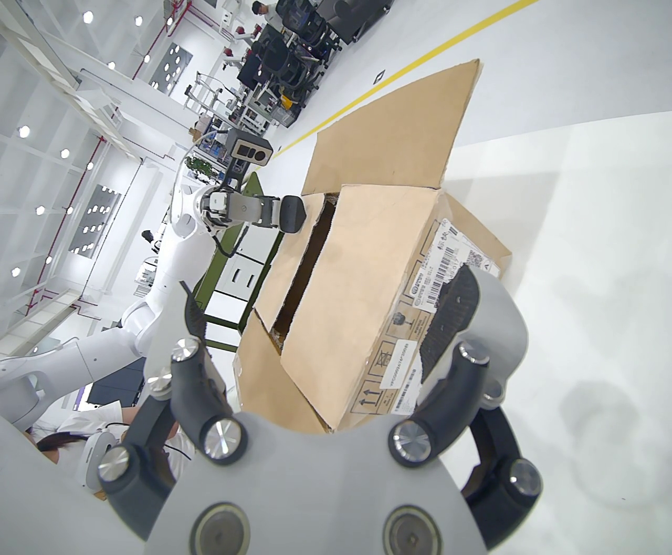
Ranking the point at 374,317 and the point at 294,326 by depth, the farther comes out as the point at 294,326.
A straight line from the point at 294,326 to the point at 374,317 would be 0.117 m long.
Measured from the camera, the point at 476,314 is 0.074 m away.
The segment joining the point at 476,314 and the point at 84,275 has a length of 7.343 m.
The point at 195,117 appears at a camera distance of 4.861 m.
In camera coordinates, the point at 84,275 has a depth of 5.126 m.
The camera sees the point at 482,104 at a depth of 1.097 m.
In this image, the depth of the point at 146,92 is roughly 4.468 m.
